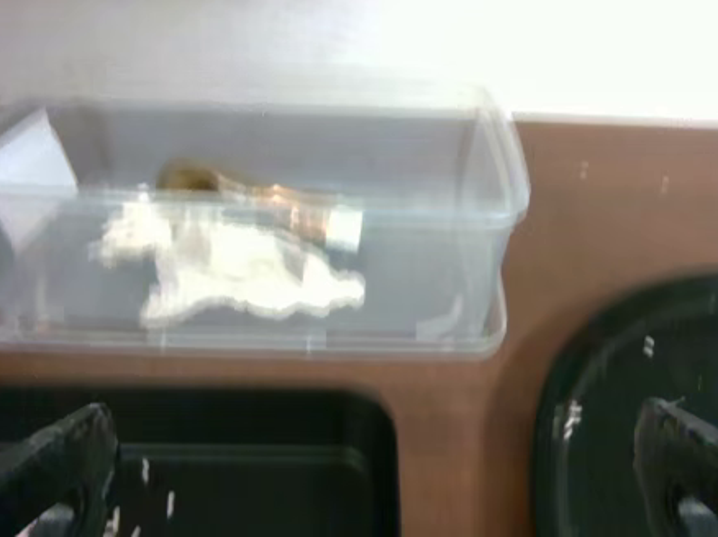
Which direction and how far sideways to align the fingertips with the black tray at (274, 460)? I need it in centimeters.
left 5.0
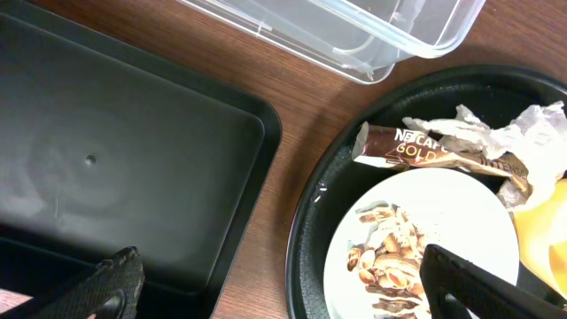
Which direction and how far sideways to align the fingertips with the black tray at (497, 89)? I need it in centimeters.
right 20.8
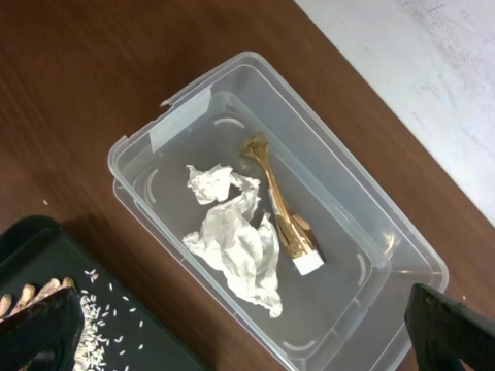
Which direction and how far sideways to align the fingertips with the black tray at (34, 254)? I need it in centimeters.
left 21.5
